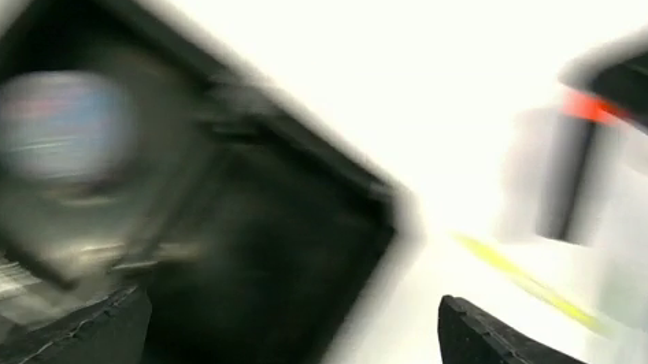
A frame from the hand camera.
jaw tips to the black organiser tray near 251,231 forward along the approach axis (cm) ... 15.3
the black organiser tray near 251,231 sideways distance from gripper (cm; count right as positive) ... -3.5
